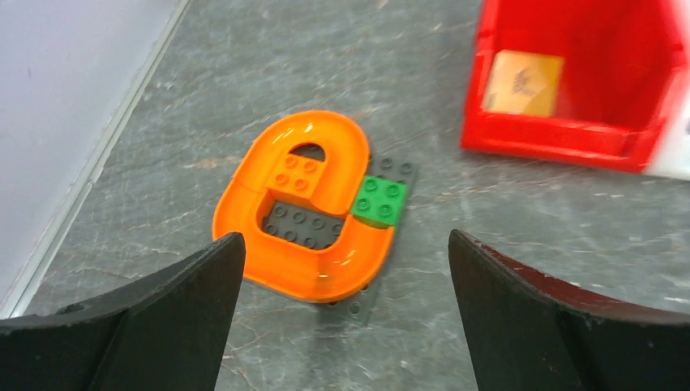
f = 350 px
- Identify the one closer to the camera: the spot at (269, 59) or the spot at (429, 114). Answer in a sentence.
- Looking at the spot at (269, 59) and the spot at (429, 114), what sits nearer the lens is the spot at (429, 114).
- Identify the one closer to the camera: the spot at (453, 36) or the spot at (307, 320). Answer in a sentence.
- Looking at the spot at (453, 36) and the spot at (307, 320), what sits nearer the lens is the spot at (307, 320).
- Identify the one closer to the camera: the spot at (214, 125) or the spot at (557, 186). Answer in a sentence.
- Looking at the spot at (214, 125) and the spot at (557, 186), what sits nearer the lens is the spot at (557, 186).
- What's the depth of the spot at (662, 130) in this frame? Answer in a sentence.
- The spot at (662, 130) lies at roughly 0.215 meters from the camera.
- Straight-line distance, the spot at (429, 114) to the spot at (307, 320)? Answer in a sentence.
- The spot at (429, 114) and the spot at (307, 320) are 0.197 meters apart.
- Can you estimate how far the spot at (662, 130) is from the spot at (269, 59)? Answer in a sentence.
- The spot at (662, 130) lies at a distance from the spot at (269, 59) of about 0.336 meters.
